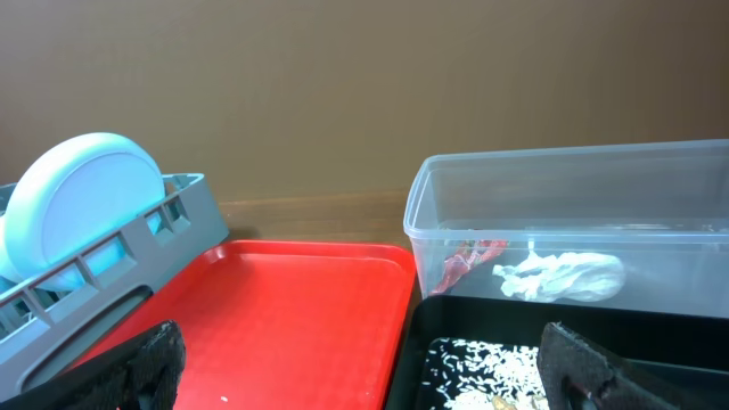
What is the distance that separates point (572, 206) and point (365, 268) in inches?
9.77

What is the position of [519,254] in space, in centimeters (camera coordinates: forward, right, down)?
(28.1, 12.1, 3.8)

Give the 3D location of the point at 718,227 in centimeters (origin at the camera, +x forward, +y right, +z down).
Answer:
(37.9, 36.9, 2.4)

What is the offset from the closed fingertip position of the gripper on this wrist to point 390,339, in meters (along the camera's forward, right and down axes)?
(0.238, 0.026, 0.088)

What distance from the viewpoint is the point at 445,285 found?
320mm

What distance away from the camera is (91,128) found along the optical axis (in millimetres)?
695

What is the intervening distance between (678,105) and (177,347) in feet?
2.13

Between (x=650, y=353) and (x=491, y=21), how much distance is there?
1.386 ft

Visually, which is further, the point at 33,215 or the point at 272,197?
the point at 272,197

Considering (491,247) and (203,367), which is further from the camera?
(203,367)

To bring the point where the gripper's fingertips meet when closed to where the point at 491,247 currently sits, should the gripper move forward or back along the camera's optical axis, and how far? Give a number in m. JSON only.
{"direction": "forward", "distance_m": 0.188}

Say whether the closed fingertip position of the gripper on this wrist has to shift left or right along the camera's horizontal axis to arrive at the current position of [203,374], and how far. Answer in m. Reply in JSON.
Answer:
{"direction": "left", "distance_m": 0.143}

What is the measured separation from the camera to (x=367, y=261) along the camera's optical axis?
1.476ft

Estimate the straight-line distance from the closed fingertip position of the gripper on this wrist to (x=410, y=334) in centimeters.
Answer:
21.1

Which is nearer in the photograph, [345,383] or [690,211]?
[345,383]

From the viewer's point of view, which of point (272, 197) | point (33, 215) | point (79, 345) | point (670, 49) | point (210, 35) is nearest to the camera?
point (33, 215)

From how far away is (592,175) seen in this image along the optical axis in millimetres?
397

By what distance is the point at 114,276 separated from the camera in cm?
40.5

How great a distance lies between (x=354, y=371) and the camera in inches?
12.19

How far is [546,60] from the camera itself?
0.50 meters

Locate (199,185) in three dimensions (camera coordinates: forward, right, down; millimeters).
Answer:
(530, -232, -27)

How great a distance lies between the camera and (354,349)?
1.091ft

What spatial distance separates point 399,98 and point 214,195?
0.40 m

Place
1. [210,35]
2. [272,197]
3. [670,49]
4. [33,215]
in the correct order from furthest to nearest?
1. [272,197]
2. [210,35]
3. [670,49]
4. [33,215]

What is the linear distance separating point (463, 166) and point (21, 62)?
792 mm

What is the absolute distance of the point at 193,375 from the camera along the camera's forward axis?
333 millimetres

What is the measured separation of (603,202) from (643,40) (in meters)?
0.24
